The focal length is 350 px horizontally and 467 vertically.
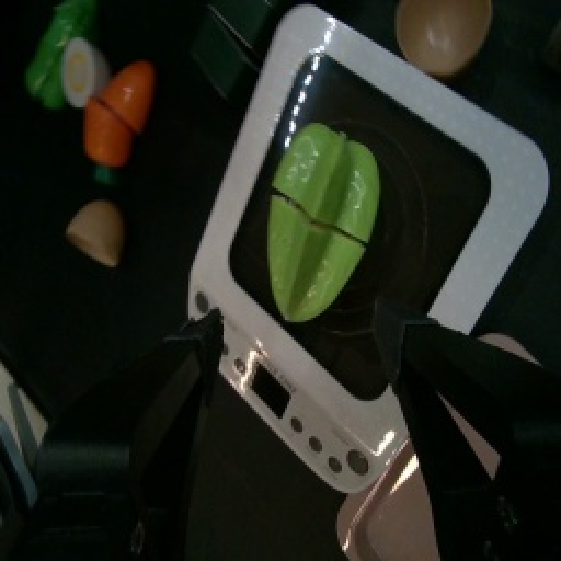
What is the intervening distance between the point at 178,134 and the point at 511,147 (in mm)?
261

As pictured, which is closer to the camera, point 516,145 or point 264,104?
point 516,145

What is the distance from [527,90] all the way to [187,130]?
257 millimetres

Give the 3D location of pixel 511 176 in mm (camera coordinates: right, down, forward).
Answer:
(119, -40, 177)

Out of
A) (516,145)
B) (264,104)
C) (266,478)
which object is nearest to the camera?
(516,145)

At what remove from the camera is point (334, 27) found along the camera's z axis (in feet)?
0.685

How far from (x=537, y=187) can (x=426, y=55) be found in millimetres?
87

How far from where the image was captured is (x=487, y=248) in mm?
183

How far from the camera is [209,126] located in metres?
0.302

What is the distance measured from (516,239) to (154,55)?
0.317 metres

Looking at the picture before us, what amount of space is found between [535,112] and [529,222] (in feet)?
0.203

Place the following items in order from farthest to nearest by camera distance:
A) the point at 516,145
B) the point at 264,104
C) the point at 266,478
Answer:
the point at 266,478 → the point at 264,104 → the point at 516,145

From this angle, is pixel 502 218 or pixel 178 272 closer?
pixel 502 218

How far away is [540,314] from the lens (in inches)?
8.05

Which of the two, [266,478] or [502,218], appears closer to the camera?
[502,218]

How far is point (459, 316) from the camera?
19.0cm

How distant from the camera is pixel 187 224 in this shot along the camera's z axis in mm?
317

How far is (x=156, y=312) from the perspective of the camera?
0.339 m

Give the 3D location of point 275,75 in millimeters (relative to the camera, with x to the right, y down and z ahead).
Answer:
(-5, -100, 224)

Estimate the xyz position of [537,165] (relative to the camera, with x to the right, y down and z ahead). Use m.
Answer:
(0.130, -0.043, 0.173)

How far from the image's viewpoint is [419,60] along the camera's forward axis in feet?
0.684

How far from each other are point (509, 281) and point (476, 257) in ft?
0.139

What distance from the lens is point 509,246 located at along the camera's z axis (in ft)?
0.587
